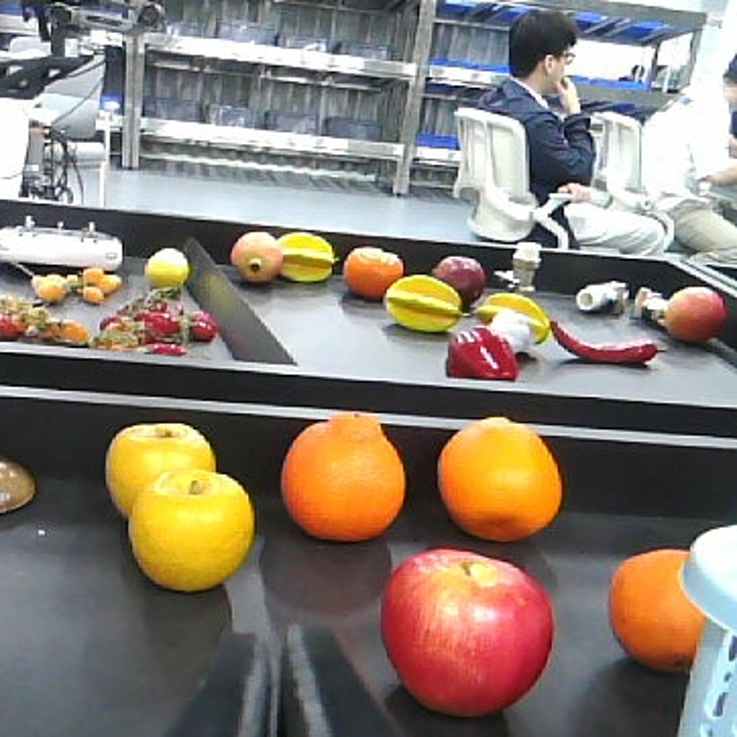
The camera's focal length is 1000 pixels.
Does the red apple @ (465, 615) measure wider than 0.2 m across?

No.

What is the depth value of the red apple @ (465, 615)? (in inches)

21.7 in.

